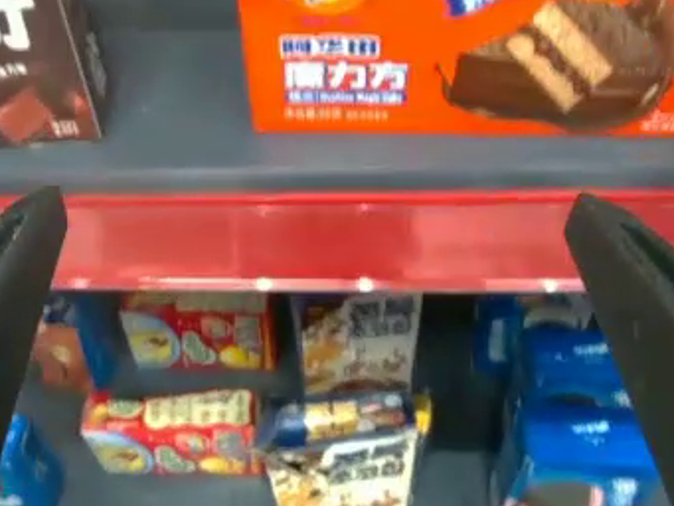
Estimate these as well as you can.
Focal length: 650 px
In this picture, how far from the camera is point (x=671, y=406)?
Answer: It's 0.094 meters away.
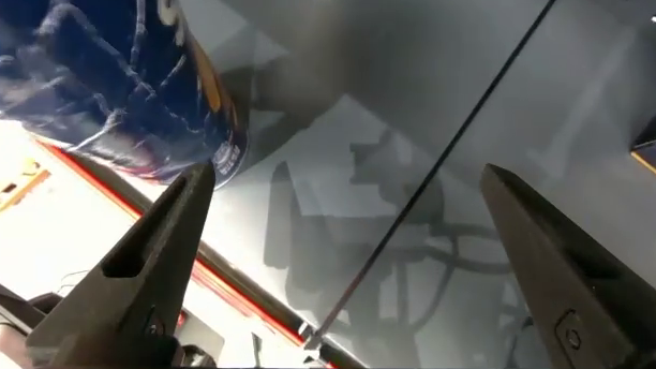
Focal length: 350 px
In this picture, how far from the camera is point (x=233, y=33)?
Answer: It's 0.227 meters away.
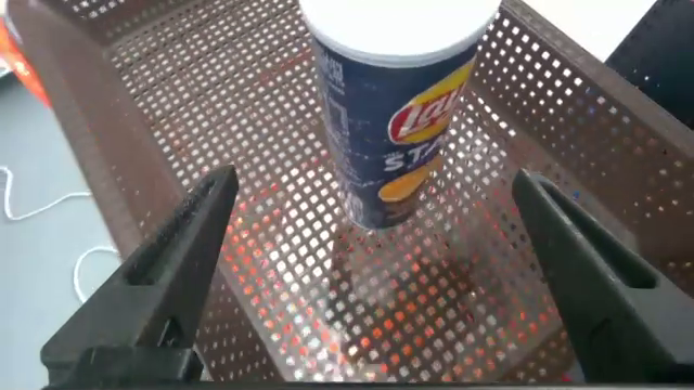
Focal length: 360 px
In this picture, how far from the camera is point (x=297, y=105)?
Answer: It's 0.338 meters away.
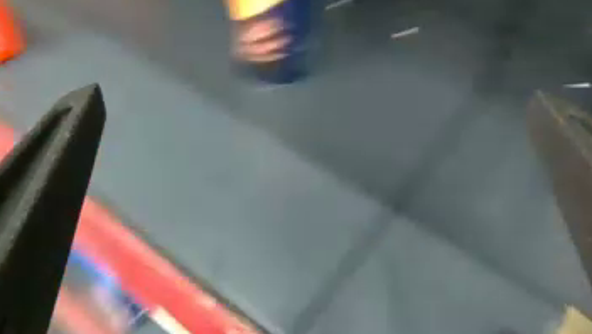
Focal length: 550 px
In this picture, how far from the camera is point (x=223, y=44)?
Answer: It's 0.494 meters away.
